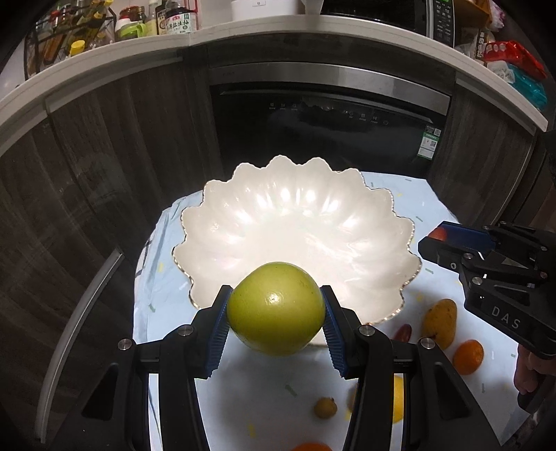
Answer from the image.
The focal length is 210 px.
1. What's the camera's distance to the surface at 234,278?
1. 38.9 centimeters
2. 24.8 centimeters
2. 24.8 centimeters
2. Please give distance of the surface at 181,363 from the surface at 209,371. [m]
0.012 meters
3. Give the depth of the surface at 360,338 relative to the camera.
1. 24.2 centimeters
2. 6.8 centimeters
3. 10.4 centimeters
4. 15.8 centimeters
2. 6.8 centimeters
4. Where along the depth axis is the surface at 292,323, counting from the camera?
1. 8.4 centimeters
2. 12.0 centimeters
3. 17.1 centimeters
1. 8.4 centimeters
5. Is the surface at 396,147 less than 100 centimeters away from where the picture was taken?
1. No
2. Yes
2. Yes
